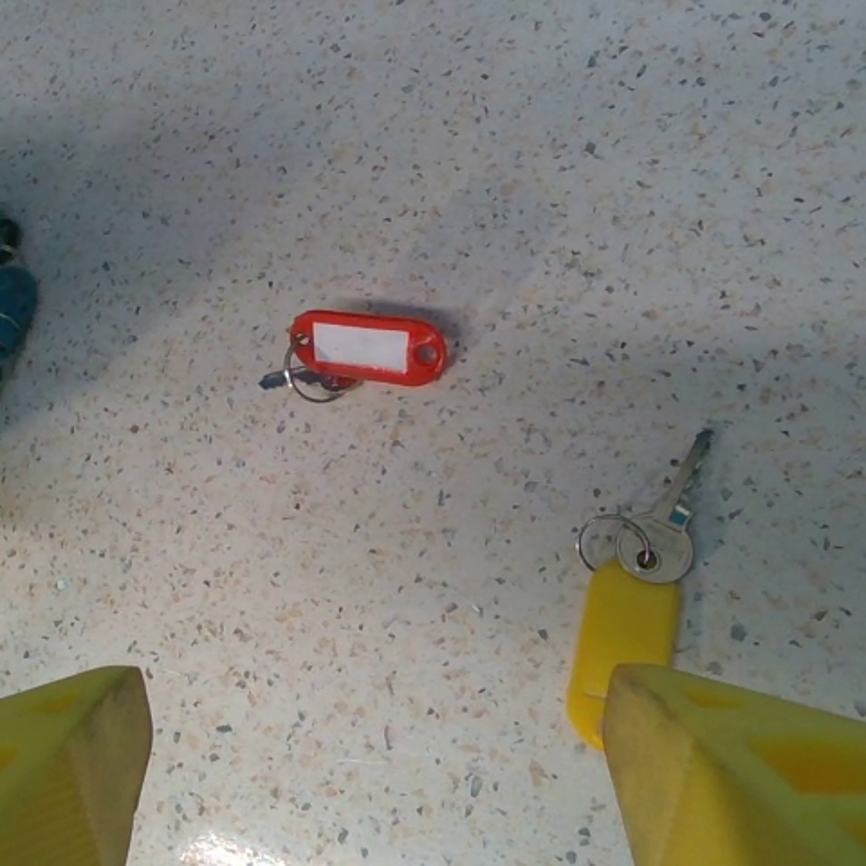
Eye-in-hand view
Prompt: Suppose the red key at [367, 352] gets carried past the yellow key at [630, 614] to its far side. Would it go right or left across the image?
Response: right

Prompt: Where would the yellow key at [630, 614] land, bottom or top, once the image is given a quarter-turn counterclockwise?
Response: top

